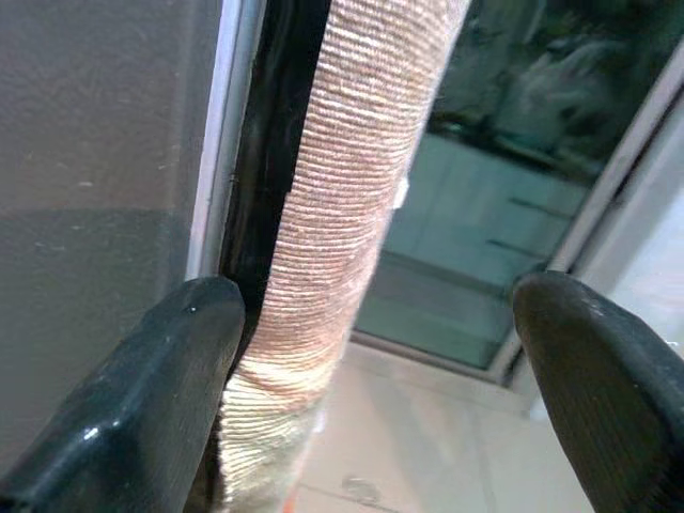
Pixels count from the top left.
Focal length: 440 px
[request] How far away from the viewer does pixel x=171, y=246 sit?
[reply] 10.9cm.
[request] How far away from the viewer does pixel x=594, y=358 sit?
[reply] 7.3cm.
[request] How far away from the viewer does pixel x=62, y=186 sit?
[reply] 9.6cm.
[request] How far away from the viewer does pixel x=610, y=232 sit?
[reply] 107.8cm.
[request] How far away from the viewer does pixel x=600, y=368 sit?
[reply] 7.2cm.
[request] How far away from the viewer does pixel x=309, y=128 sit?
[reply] 8.6cm.
